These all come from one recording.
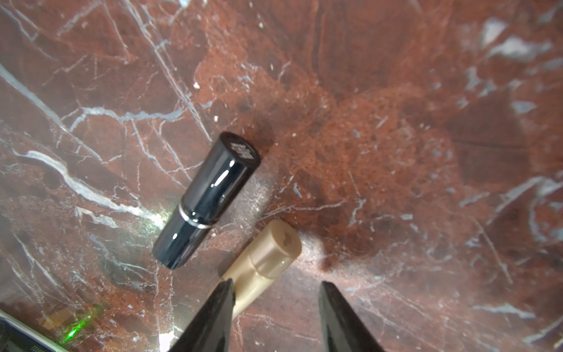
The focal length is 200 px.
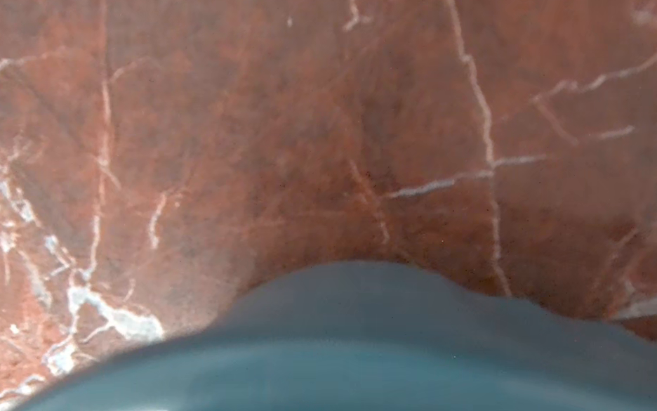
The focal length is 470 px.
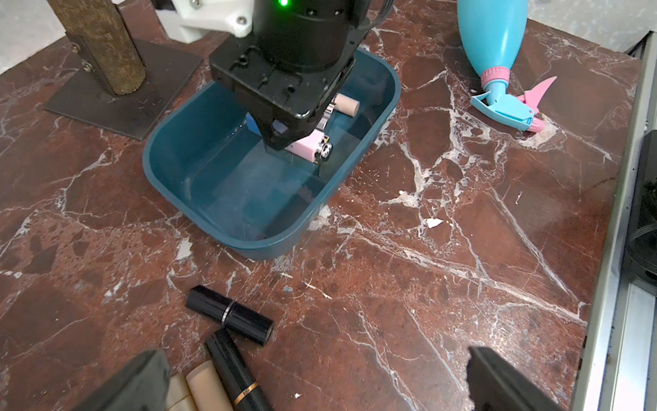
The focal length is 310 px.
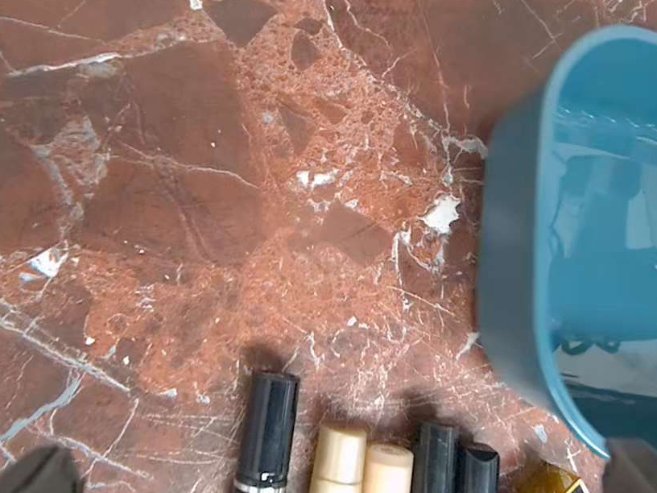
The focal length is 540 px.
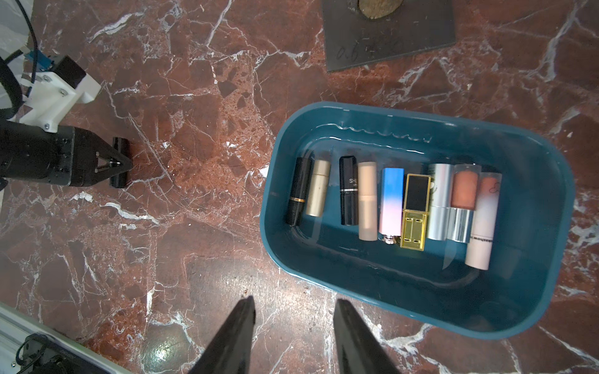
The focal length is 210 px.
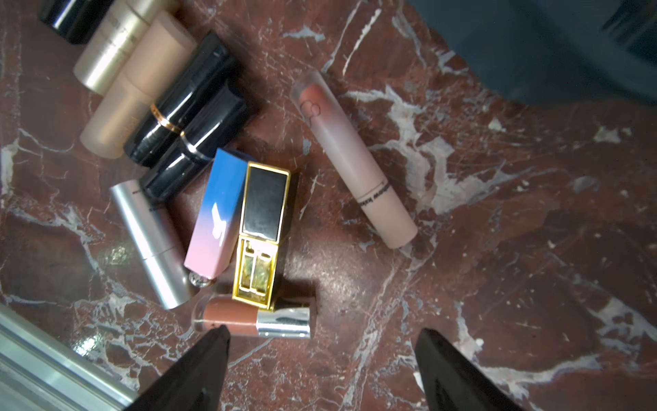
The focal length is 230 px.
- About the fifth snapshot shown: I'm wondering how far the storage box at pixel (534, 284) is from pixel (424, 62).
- Approx. 22.7cm
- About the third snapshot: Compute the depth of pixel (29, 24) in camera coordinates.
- Approx. 40.9cm
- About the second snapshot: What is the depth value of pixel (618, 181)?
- Approx. 8.9cm
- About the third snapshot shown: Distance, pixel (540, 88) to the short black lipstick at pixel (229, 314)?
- Approx. 42.1cm
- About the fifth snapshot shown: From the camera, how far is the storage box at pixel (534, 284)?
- Approx. 16.9cm
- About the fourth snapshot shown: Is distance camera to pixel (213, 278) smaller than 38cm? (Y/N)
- Y
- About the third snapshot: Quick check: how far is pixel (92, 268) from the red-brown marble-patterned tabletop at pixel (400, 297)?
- Approx. 28.5cm
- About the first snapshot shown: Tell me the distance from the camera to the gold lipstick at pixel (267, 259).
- Approx. 9.3cm
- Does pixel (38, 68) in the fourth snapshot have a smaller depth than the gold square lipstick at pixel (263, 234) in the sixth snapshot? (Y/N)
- N
